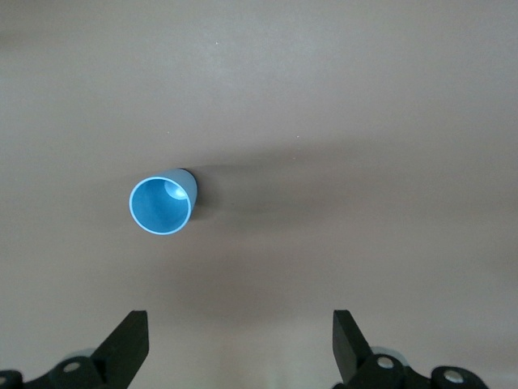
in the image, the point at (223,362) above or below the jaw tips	Below.
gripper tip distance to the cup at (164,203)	34.7 cm.
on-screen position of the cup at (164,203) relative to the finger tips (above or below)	Above.
